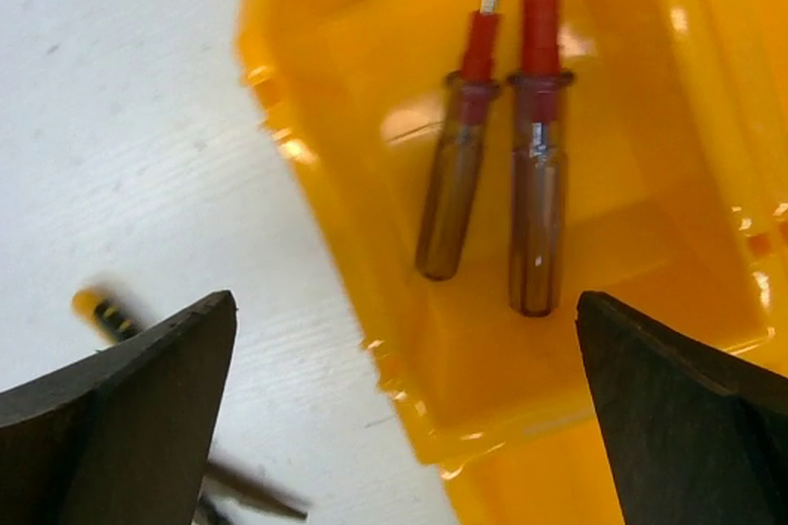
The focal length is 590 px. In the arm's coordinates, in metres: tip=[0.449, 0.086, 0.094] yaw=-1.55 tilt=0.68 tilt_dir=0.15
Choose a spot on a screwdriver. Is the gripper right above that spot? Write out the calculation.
Screwdriver: pixel (458, 156)
Going straight down, the gripper lands at: (425, 244)
Gap right in the picture ≈ 0.013 m
Gap up in the picture ≈ 0.034 m
Picture right, in the arm's axes = (cos(yaw), sin(yaw)) = (cos(-1.55), sin(-1.55)) = (0.021, -1.000)
Picture up, in the arm's axes = (-sin(yaw), cos(yaw)) = (1.000, 0.021)
Move = gap right × picture right + gap up × picture up = 0.013 × (0.021, -1.000) + 0.034 × (1.000, 0.021) = (0.034, -0.012) m
Goal = tip + move = (0.449, 0.086) + (0.034, -0.012) = (0.483, 0.074) m
Distance to move = √(0.034² + (-0.012)²) = 0.036 m
Lined up (within 0.02 m)? 0.036 ≥ 0.02, so no
